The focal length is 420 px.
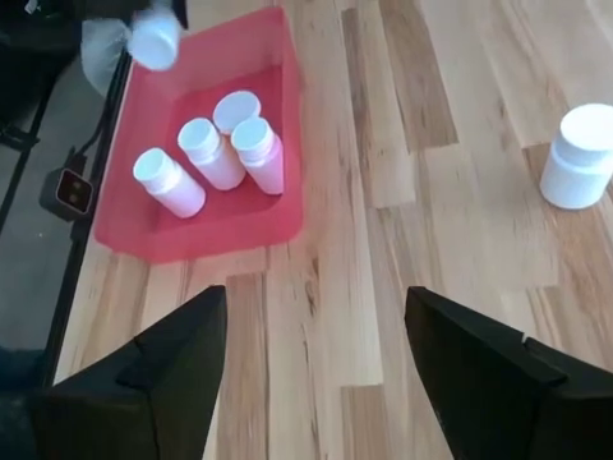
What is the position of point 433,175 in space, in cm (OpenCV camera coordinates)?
(10.8, -4.6, 36.0)

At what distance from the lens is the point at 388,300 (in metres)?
0.324

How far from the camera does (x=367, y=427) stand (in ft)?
0.948

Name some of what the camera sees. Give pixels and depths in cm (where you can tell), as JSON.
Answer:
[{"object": "lone standing bottle", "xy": [585, 152], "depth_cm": 26.0}, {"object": "basket", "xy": [276, 77]}]

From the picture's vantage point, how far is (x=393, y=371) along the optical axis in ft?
0.985

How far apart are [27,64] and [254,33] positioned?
2.410m

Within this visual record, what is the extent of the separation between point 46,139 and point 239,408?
2.309 meters

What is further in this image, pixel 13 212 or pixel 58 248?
pixel 13 212

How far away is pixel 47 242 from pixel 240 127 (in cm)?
175.6

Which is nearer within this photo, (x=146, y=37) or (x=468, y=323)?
(x=468, y=323)

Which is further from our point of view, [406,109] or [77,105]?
[77,105]

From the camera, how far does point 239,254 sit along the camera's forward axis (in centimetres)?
38.5

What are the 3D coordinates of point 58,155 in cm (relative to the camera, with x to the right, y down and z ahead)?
(-125.1, -37.7, 201.1)

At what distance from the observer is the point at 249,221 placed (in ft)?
1.075

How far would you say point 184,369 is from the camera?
7.1 centimetres

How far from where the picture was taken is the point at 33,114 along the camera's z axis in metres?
2.243

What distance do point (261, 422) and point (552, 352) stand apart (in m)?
0.281

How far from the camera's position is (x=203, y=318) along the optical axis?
8.3 centimetres
